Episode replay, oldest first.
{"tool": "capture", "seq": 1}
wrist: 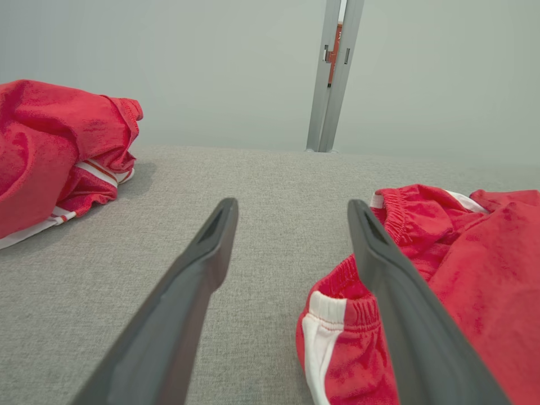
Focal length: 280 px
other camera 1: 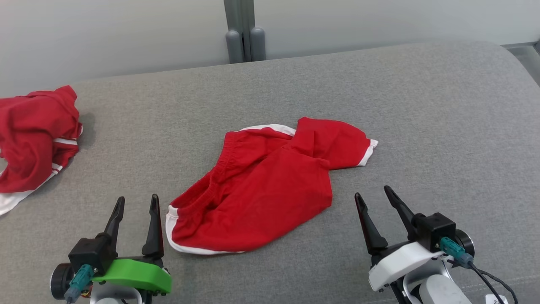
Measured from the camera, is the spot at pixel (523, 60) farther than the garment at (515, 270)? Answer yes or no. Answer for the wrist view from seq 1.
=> yes
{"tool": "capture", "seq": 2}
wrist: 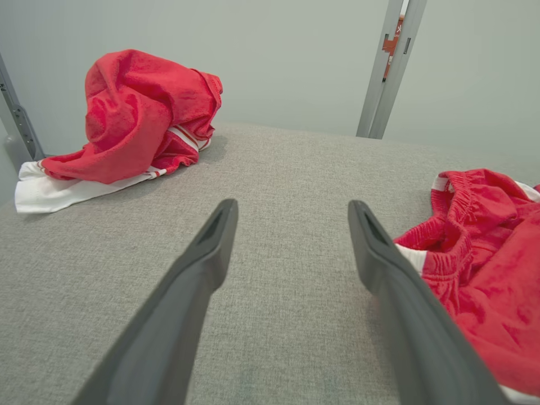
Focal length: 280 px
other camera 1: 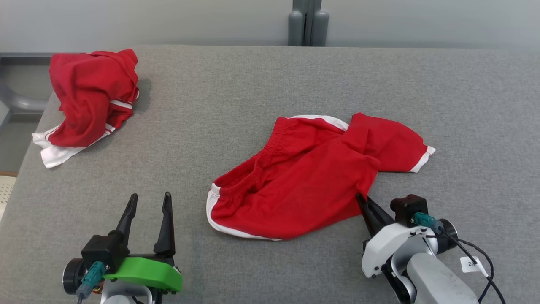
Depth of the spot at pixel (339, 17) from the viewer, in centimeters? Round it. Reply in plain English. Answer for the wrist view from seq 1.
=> Its depth is about 58 centimeters.
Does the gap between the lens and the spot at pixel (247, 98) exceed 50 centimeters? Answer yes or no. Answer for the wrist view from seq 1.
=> yes
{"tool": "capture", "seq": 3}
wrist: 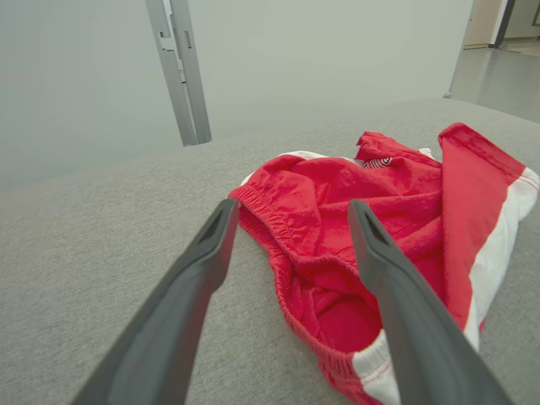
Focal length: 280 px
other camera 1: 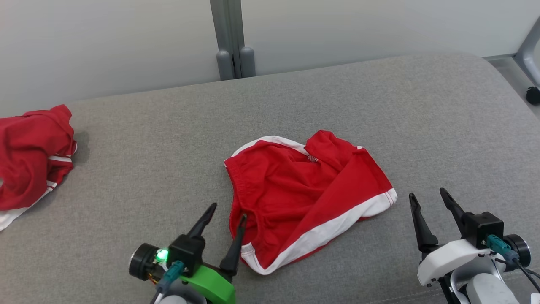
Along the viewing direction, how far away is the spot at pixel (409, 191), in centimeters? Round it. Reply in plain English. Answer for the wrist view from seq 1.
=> It's 26 centimeters away.
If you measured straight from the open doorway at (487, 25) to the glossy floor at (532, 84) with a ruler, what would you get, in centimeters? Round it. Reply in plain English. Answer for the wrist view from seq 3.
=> Somewhere around 165 centimeters.
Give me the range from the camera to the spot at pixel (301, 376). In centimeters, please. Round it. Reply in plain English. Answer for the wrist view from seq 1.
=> Somewhere near 17 centimeters.
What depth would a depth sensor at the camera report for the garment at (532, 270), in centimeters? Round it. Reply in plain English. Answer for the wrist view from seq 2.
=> Around 19 centimeters.
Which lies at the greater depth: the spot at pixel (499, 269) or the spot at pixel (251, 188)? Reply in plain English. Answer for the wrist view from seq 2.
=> The spot at pixel (251, 188), it's more distant.
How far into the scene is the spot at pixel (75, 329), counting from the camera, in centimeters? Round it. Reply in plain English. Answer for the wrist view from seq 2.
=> It's about 18 centimeters away.
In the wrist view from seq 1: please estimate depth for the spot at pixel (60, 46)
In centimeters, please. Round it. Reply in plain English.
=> 58 centimeters, roughly.
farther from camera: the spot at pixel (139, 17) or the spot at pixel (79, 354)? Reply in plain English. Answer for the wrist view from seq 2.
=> The spot at pixel (139, 17) is further.
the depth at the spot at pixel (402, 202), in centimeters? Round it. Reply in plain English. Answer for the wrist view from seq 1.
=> It's 25 centimeters away.
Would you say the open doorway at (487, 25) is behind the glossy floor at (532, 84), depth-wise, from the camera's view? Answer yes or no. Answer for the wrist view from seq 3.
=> yes
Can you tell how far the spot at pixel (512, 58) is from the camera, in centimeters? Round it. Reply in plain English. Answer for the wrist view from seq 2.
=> Maybe 58 centimeters.
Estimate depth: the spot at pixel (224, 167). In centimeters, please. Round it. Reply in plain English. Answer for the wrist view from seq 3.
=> Estimated at 35 centimeters.
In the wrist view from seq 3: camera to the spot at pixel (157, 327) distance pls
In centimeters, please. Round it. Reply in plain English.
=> The depth is 6 centimeters.
